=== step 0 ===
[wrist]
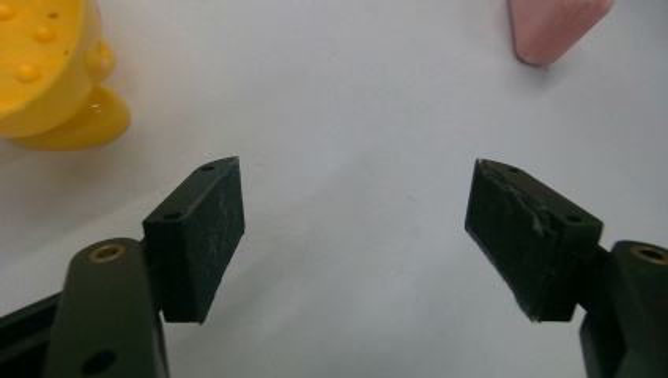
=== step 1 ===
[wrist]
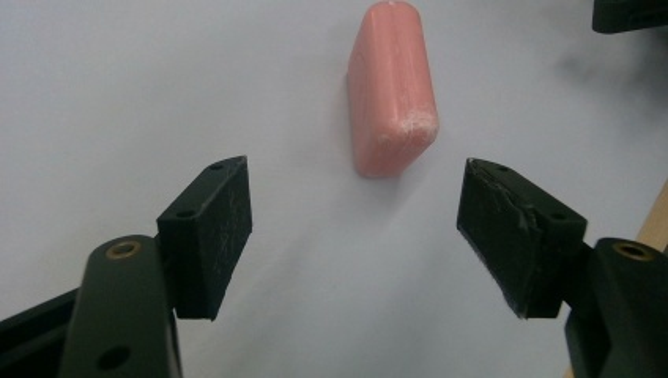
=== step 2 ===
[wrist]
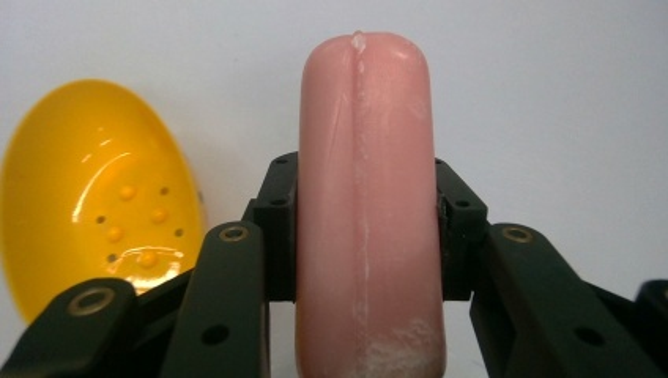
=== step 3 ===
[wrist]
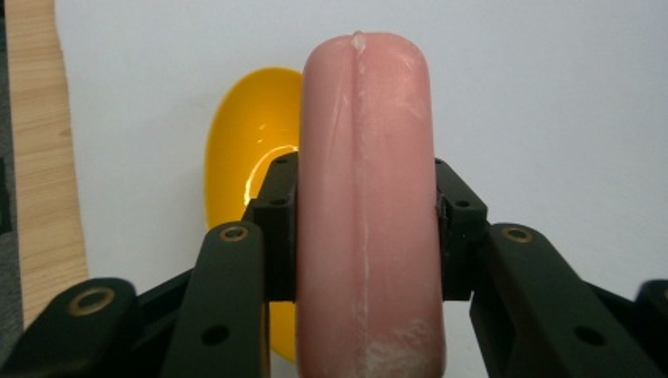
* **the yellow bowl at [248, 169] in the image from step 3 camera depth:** 16.4cm.
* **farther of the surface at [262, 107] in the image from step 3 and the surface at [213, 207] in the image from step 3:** The surface at [262, 107] in the image from step 3.
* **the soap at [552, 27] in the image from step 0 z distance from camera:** 20.8cm.
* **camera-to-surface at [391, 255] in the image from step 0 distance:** 15.8cm.
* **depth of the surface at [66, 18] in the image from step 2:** 23.1cm.
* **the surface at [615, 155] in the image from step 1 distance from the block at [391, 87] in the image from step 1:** 18.1cm.
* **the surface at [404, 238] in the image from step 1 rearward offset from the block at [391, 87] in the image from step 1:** 3.3cm.
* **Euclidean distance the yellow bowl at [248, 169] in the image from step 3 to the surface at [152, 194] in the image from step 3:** 6.3cm.
